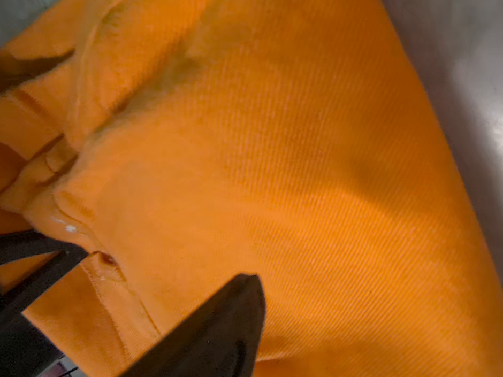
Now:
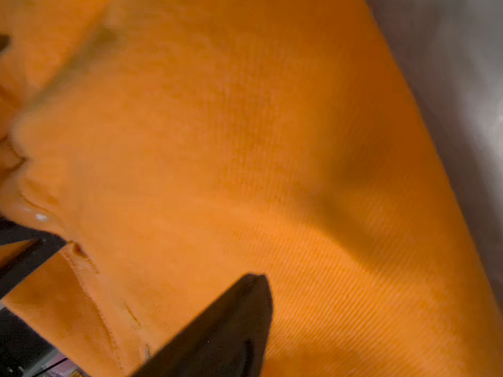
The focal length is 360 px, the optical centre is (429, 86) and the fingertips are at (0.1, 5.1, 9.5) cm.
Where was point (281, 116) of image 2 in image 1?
[326, 129]
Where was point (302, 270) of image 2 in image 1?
[328, 270]
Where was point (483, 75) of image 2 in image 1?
[492, 105]
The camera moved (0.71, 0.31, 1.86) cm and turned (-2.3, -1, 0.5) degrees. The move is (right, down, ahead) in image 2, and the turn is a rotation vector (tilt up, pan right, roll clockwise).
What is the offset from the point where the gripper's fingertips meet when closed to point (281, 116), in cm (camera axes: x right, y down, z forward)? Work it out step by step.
In image 1: (326, 129)
Lens distortion: small
Corrected for the turn = (326, 129) rotated by (2.3, 1, -0.5) degrees = (333, 115)
Parallax in x = 333 - 281 = 52 px
Pixels from centre = 333 - 429 = -96 px
Depth = (focal length × move right - pixels from centre × move ahead) / parallax = (360 × 0.71 - (-96) × 1.86) / 52 = (255.6 - (-178.56)) / 52 = 434.16 / 52 = 8.3 cm
Right of the camera = (x - centre x) × depth / focal length = (281 - 429) × 8.3 / 360 = -3.4 cm
Down from the camera = (y - centre y) × depth / focal length = (116 - 86) × 8.3 / 360 = 0.7 cm
Offset = (right, down, depth) - fingertips = (-3.4, 0.7, 8.3) - (0.1, 5.1, 9.5) = (-3.5, -4.4, -1.2) cm
If I closed now, would that point be between the fingertips? no
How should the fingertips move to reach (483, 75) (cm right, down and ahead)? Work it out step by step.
In image 1: (492, 105)
Lens distortion: small
Corrected for the turn = (492, 105) rotated by (2.3, 1, -0.5) degrees = (499, 90)
Parallax in x = 499 - 483 = 16 px
Pixels from centre = 499 - 429 = 70 px
Depth = (focal length × move right - pixels from centre × move ahead) / parallax = (360 × 0.71 - 70 × 1.86) / 16 = (255.6 - 130.2) / 16 = 125.4 / 16 = 7.8 cm
Right of the camera = (x - centre x) × depth / focal length = (483 - 429) × 7.8 / 360 = 1.2 cm
Down from the camera = (y - centre y) × depth / focal length = (75 - 86) × 7.8 / 360 = -0.2 cm
Offset = (right, down, depth) - fingertips = (1.2, -0.2, 7.8) - (0.1, 5.1, 9.5) = (1.1, -5.3, -1.7) cm
If I closed now, would that point be between the fingertips? no
